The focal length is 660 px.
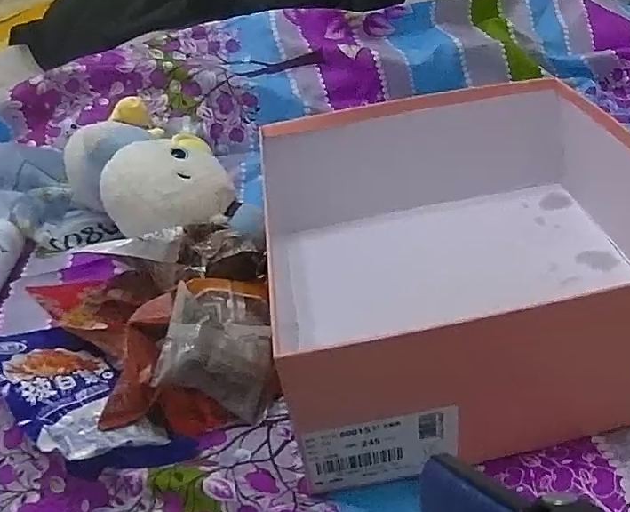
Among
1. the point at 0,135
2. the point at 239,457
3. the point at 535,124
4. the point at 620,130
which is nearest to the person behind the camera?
the point at 239,457

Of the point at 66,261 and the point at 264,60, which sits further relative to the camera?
the point at 264,60

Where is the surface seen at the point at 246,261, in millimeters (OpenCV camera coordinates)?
(-56, 5, 542)

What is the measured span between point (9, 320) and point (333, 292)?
32.1cm

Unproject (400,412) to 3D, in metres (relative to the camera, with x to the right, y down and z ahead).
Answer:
(0.049, 0.085, 0.358)

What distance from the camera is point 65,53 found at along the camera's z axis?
1078 mm

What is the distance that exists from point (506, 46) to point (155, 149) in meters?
0.52

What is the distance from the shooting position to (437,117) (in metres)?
0.62

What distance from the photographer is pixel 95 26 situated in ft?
3.48

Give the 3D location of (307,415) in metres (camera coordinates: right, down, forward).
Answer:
(-0.003, 0.086, 0.352)

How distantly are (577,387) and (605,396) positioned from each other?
0.03 metres

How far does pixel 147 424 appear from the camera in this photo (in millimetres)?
425

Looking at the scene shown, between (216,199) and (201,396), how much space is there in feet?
0.67

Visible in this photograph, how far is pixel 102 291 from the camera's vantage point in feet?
1.88

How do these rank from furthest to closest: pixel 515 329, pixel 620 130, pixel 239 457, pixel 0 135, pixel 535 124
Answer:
pixel 0 135, pixel 535 124, pixel 620 130, pixel 239 457, pixel 515 329

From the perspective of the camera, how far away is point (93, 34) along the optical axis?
3.460 feet

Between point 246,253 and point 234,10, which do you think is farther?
point 234,10

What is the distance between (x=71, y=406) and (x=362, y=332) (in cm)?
23.1

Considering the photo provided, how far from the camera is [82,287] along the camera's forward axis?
1.887 feet

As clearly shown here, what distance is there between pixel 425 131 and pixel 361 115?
0.07 metres

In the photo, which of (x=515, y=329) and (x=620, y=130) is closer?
(x=515, y=329)

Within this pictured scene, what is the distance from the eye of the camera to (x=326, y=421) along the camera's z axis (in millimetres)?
357

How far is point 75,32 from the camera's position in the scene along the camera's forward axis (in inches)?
42.26
